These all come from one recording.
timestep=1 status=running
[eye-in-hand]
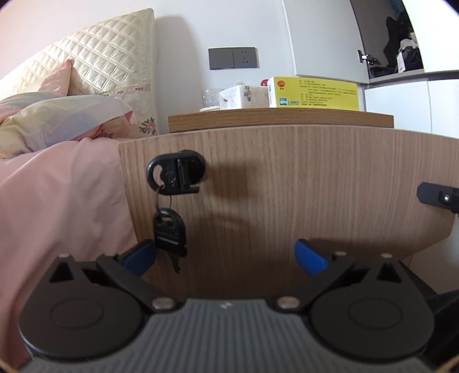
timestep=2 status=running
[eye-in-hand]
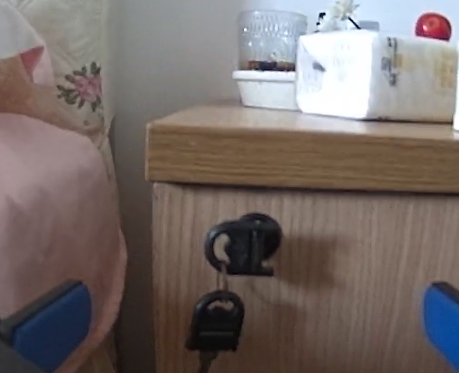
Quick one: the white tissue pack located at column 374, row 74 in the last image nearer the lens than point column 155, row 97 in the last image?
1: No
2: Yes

2

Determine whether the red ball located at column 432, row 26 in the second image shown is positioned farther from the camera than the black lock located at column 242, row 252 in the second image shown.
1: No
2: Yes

2

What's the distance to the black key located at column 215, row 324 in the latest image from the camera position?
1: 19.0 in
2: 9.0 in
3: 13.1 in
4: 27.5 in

2

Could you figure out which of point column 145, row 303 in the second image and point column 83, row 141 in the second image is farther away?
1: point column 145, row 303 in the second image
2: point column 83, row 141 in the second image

1

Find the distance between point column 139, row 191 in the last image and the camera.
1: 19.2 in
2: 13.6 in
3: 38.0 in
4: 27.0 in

4

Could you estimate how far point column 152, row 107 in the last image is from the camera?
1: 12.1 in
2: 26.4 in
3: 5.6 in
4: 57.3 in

2

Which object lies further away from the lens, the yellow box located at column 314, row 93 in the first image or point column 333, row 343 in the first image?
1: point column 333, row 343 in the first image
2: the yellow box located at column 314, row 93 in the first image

2

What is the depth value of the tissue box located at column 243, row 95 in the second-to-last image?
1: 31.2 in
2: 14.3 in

2

